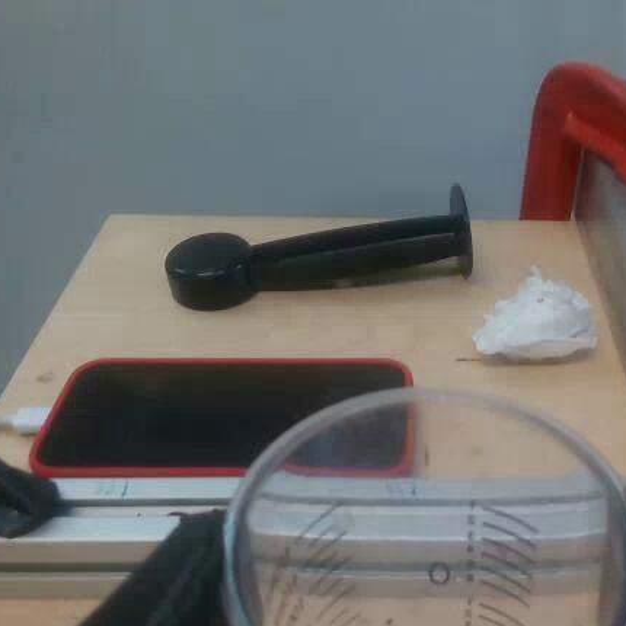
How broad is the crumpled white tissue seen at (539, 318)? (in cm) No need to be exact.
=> 5 centimetres, roughly.
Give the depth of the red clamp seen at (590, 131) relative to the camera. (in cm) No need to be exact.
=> The depth is 46 centimetres.
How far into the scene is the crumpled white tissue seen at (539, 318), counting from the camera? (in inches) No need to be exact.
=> Estimated at 15 inches.
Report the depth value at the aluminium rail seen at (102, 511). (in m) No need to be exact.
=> That's 0.30 metres.
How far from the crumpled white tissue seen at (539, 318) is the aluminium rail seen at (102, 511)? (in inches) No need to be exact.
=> Looks like 8 inches.
